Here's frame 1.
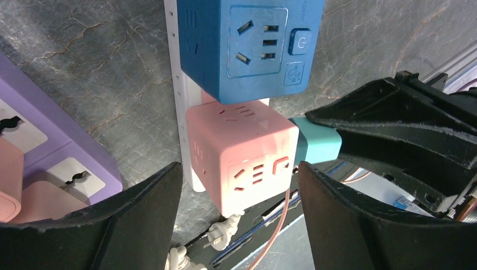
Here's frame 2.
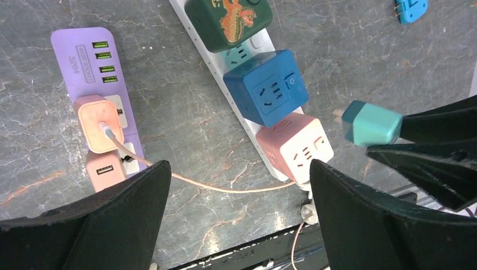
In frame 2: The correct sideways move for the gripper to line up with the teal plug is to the right.
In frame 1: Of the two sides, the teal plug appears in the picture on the right.
